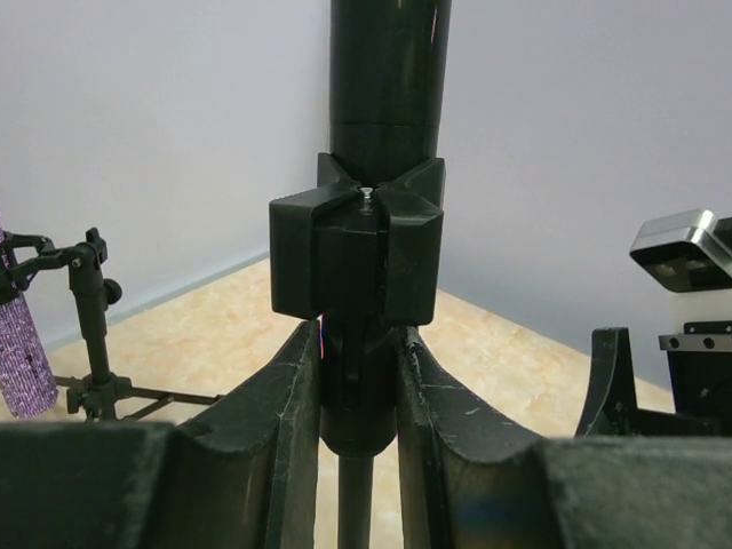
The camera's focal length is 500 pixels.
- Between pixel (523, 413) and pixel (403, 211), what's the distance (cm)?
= 51.7
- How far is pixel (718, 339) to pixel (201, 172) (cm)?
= 59.5
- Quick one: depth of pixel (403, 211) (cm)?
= 10.4
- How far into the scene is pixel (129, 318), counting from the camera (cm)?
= 60.5
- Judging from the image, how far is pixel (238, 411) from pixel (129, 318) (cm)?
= 58.9
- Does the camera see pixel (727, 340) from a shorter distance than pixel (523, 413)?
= yes
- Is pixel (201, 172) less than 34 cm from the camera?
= no
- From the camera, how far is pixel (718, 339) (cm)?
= 26.0
